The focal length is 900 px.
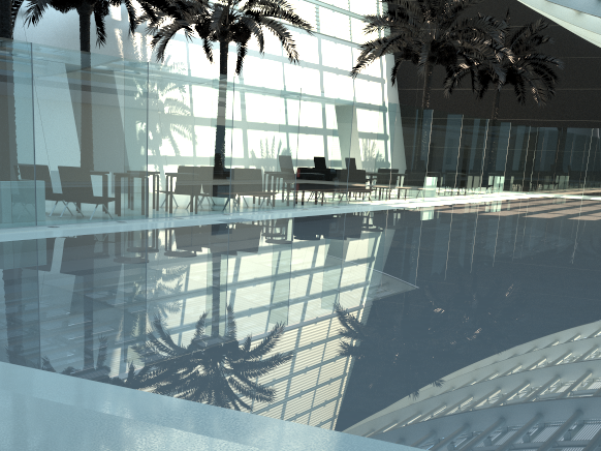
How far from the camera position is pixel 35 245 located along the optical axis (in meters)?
11.9

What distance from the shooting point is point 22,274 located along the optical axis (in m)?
9.18

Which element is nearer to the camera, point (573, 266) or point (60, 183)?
point (573, 266)

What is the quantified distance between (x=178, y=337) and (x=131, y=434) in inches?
97.2

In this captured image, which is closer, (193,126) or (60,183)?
(60,183)

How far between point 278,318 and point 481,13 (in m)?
37.2

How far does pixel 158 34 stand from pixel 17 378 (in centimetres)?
2110

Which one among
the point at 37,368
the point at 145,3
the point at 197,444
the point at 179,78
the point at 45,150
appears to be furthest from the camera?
the point at 145,3

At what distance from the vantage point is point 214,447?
3832 mm

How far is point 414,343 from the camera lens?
6.63 meters

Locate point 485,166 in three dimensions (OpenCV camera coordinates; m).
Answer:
(6.64, -1.99, 34.47)

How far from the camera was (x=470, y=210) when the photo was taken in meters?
25.4

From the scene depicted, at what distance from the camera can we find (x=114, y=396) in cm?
469

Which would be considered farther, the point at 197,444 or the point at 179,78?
the point at 179,78

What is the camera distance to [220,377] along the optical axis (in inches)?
209

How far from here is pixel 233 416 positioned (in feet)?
14.6

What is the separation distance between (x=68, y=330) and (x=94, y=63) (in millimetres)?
9537

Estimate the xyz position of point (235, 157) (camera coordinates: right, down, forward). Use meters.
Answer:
(-1.34, -1.34, 19.28)

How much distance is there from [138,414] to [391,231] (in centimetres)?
1297

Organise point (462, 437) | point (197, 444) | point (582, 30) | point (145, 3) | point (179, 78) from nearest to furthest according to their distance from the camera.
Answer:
point (197, 444) < point (462, 437) < point (179, 78) < point (145, 3) < point (582, 30)

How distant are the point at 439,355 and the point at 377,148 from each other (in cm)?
1962

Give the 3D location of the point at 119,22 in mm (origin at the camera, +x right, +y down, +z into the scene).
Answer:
(-5049, -5468, 26538)

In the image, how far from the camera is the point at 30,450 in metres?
3.64
